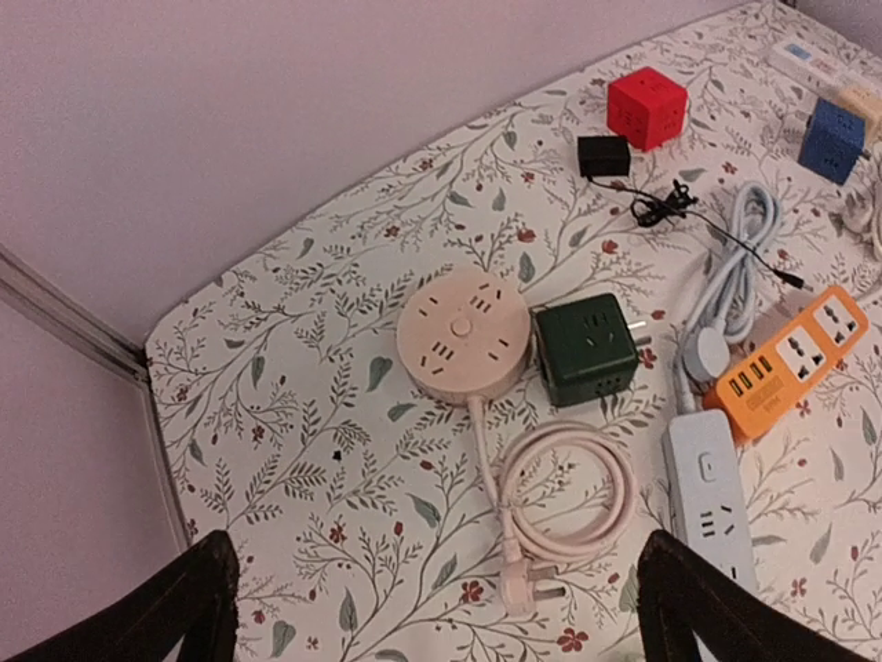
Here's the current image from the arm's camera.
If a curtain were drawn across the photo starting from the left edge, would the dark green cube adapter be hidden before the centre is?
no
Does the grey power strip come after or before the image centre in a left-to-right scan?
after
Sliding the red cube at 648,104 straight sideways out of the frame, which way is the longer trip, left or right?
left
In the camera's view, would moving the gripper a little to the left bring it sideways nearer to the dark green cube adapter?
no
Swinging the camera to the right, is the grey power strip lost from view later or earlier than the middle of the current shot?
later
